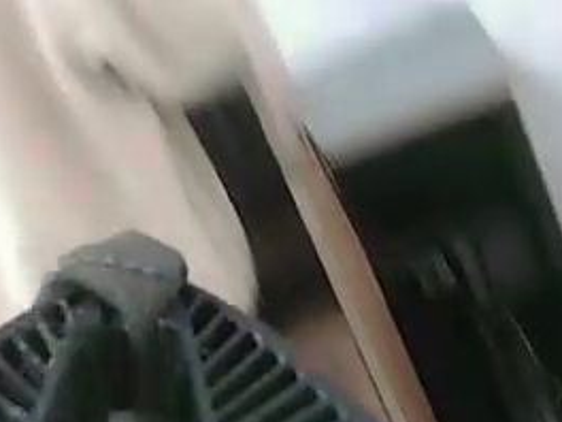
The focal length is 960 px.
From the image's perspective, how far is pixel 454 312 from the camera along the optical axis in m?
1.610

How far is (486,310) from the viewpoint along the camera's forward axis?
63.41 inches

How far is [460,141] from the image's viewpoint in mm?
1520

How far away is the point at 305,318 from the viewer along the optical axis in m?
1.116

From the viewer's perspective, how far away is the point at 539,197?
1.550 meters

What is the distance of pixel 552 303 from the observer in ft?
5.315

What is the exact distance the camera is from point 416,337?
1.625 metres

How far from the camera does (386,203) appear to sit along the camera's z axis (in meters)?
1.551

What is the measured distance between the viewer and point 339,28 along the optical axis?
155.0cm
